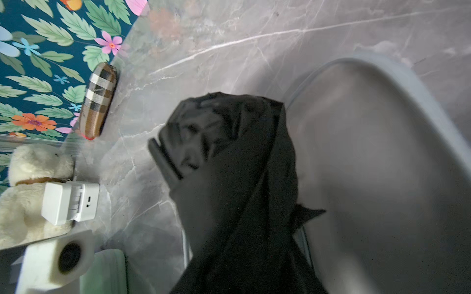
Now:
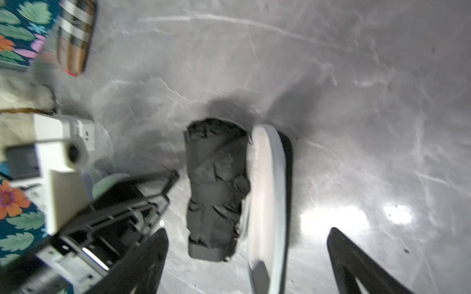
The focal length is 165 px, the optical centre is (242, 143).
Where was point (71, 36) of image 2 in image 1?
[92, 102]
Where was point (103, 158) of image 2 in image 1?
[100, 229]
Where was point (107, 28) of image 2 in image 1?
[124, 91]
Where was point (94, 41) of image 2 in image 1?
[113, 104]
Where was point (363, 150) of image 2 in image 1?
out of view
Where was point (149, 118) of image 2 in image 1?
[149, 172]
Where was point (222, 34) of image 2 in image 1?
[228, 58]
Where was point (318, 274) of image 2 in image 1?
out of view
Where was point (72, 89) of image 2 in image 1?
[89, 154]
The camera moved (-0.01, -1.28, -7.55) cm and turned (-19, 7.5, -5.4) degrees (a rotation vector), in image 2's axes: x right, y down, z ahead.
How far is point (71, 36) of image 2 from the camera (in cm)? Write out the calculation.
Match in image 1: (92, 102)
Lens distortion: small, but non-square pixels can throw off triangulation
Estimated depth ≈ 32.8 cm
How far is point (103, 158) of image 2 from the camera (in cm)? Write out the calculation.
Match in image 1: (100, 229)
Lens distortion: small, but non-square pixels can throw off triangulation
Estimated depth ≈ 38.4 cm
